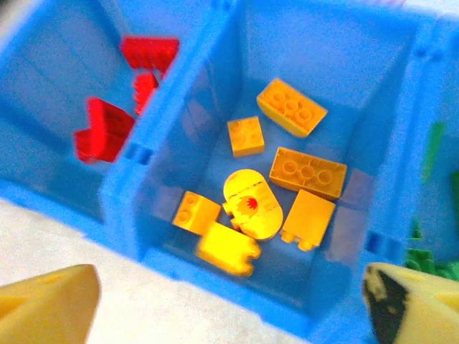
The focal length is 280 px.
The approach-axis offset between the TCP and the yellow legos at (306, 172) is 16.4 cm.
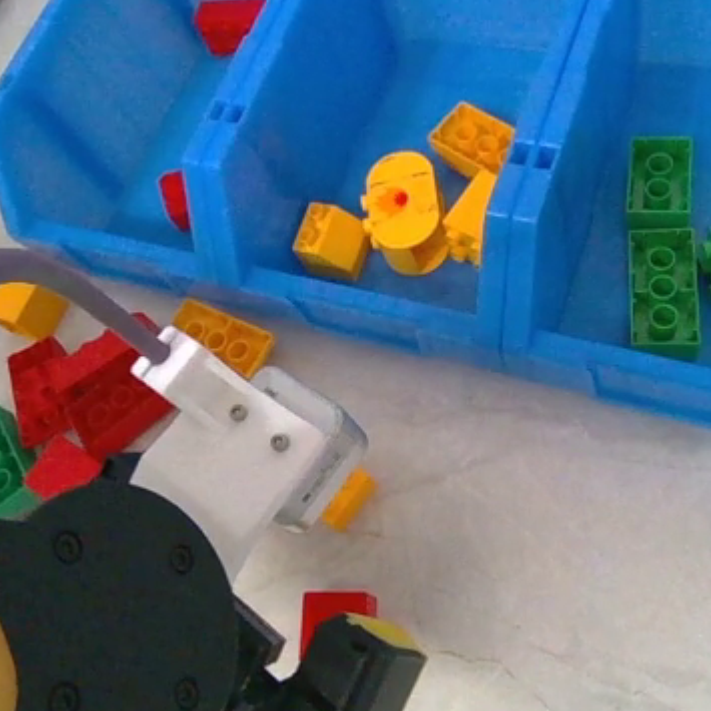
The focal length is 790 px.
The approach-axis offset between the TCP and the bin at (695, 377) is 22.6 cm.
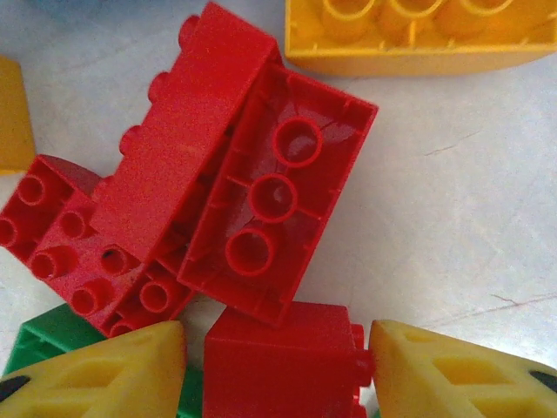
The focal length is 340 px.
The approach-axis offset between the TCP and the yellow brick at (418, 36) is 2.9 cm.
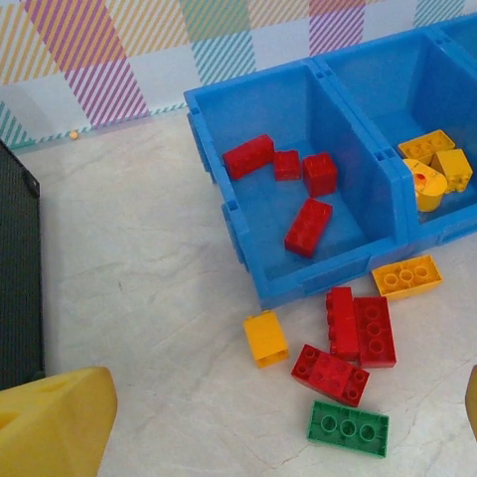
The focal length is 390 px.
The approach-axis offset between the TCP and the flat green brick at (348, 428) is 15.3 cm.
